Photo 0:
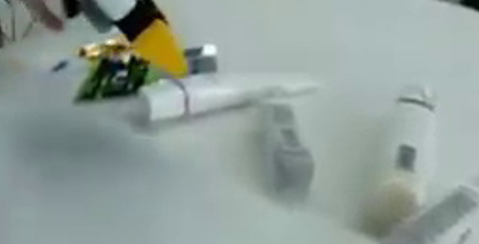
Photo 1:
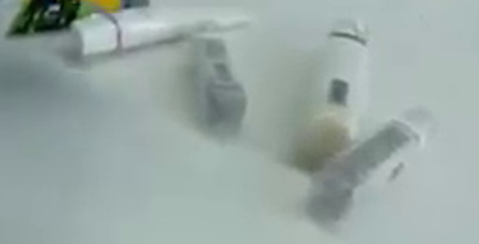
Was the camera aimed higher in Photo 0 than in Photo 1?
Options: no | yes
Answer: yes
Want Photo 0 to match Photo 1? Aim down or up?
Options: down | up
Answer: down
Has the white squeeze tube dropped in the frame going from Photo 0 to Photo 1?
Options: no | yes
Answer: no
